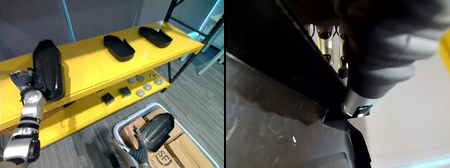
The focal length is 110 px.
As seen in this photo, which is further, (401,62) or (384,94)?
(384,94)

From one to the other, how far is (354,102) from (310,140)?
53mm

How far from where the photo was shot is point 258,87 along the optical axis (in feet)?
0.202

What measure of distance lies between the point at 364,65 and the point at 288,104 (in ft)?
0.201

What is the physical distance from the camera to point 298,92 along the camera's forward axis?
8.8 cm

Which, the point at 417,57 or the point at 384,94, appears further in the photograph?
the point at 384,94

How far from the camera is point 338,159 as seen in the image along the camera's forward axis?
0.410 feet

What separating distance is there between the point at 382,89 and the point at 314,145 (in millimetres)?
79

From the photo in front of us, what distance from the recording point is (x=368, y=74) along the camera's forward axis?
0.066 m

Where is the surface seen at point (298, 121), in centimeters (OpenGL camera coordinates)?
(-3.4, -2.8, -8.5)

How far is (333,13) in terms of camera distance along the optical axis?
0.072 meters

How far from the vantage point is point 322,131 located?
0.358ft

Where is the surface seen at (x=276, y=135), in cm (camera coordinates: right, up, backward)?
(-4.1, -3.1, -6.7)

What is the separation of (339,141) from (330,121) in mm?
39

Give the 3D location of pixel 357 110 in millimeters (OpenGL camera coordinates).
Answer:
(14, -20, -91)

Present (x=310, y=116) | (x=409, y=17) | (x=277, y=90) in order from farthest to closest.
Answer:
1. (x=310, y=116)
2. (x=277, y=90)
3. (x=409, y=17)

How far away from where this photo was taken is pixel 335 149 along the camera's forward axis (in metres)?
0.125

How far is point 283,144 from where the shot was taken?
7.1 centimetres

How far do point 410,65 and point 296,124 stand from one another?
0.090 meters

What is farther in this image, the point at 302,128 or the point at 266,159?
the point at 302,128

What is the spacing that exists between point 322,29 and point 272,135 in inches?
4.10

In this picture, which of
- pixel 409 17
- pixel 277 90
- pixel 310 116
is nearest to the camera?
pixel 409 17

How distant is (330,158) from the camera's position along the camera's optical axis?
114 millimetres
